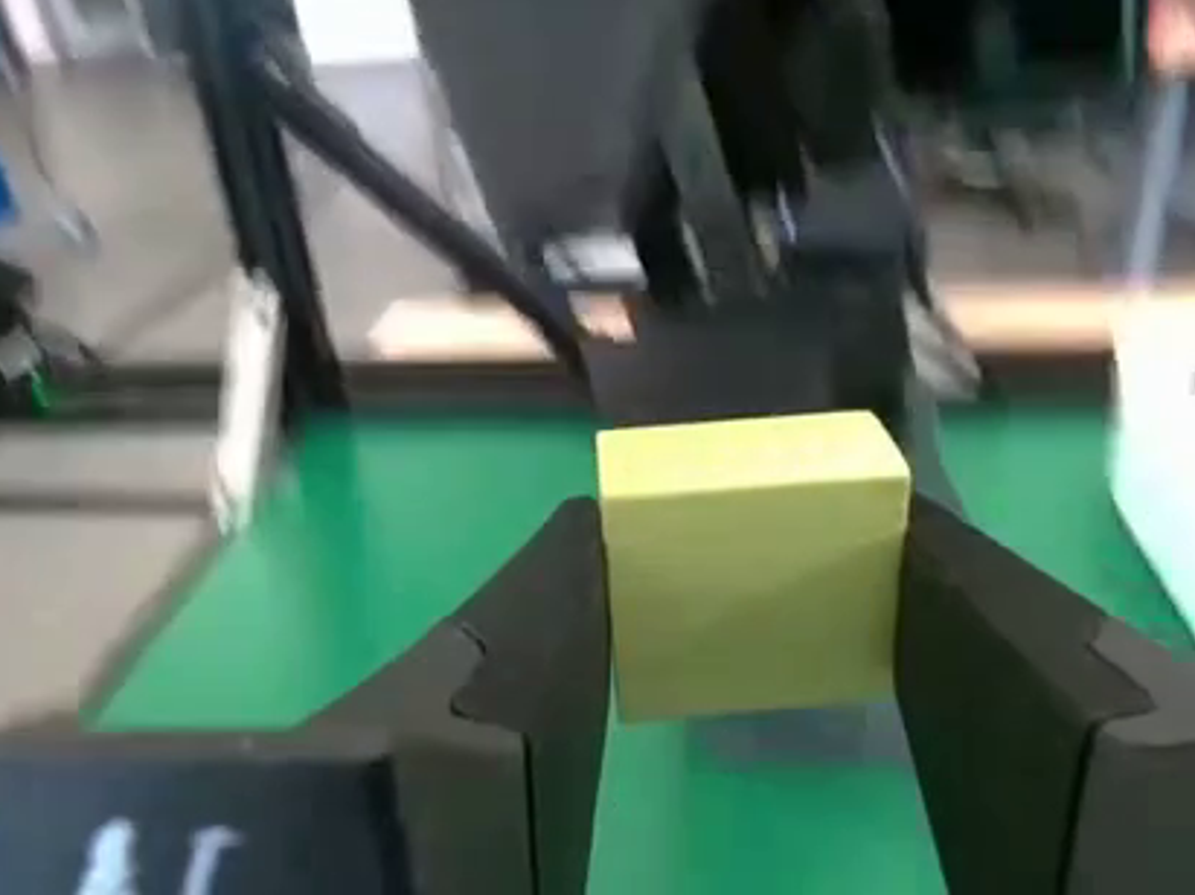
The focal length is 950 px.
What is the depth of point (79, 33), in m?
4.260
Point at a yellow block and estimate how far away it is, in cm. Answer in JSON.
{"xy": [757, 562], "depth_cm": 9.5}
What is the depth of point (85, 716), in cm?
40.8
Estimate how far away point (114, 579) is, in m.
0.500
